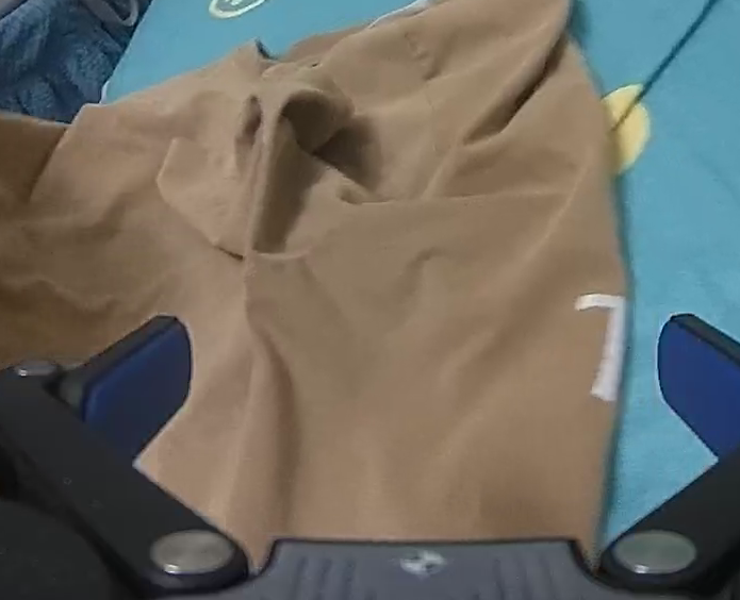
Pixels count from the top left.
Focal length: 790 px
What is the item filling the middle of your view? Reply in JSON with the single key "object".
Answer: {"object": "crumpled tan fabric, likely a garment"}
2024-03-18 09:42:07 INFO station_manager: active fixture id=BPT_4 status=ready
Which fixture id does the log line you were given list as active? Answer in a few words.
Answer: BPT_4
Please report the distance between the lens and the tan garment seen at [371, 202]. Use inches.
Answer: 13.2
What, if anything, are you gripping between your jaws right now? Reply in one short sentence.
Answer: My jaws are open and not gripping anything.
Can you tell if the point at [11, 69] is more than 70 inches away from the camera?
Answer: no
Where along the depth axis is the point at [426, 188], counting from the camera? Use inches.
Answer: 13.2
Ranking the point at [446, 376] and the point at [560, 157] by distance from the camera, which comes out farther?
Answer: point at [560, 157]
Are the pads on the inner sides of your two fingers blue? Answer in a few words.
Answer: Yes, they're blue.
